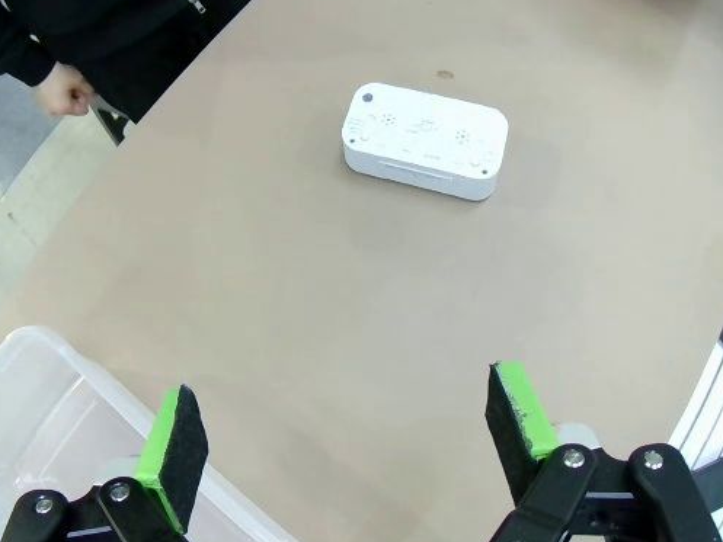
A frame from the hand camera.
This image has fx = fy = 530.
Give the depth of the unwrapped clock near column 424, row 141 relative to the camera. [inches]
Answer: 16.6
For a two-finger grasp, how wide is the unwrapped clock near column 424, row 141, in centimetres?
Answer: 8.1
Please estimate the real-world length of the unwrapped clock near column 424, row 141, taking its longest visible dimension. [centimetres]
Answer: 13.5
